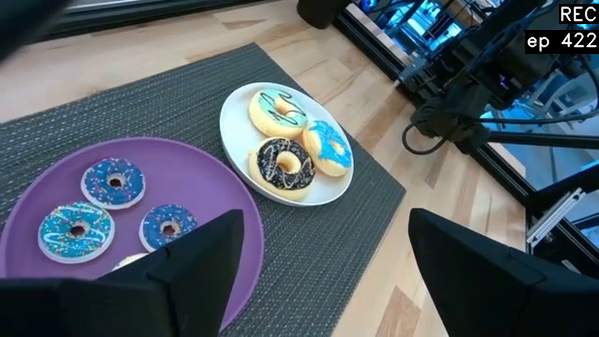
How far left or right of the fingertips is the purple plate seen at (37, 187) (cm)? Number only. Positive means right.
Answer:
-21.4
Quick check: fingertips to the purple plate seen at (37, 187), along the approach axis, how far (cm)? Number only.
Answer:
11.5
